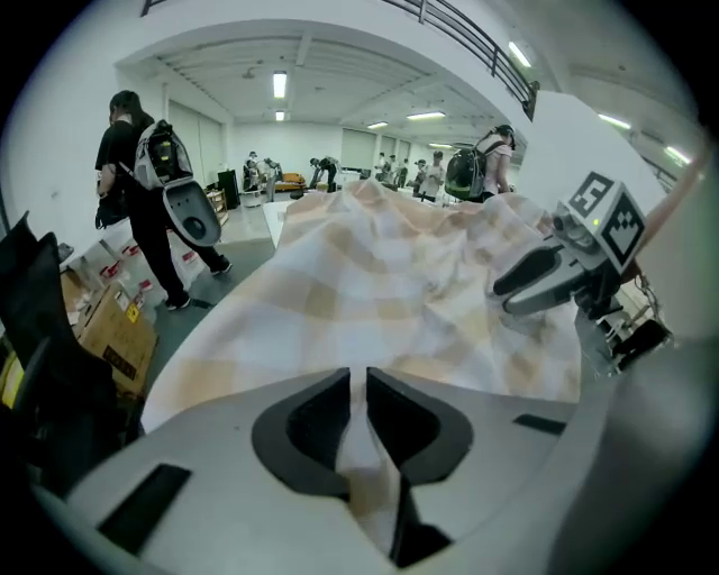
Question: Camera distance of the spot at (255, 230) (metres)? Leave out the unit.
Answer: 2.68

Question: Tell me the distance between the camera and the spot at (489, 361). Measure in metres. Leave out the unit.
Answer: 0.14

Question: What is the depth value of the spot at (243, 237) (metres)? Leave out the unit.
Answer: 2.44

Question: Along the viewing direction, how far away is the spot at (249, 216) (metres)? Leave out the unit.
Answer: 3.32

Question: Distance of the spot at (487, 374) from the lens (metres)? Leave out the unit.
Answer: 0.13

